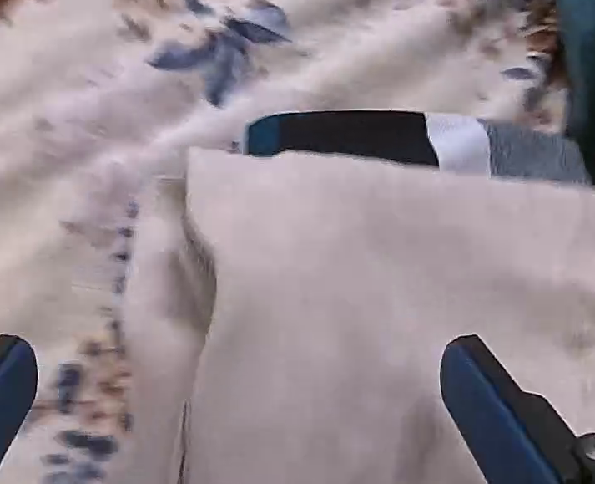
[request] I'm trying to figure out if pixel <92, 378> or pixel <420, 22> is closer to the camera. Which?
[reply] Going with pixel <92, 378>.
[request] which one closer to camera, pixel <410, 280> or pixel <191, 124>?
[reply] Pixel <410, 280> sits closer.
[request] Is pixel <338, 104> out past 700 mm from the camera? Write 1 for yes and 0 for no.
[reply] 0
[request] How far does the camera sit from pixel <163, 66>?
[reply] Its depth is about 362 mm.
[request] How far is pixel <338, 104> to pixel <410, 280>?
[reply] It's about 232 mm.
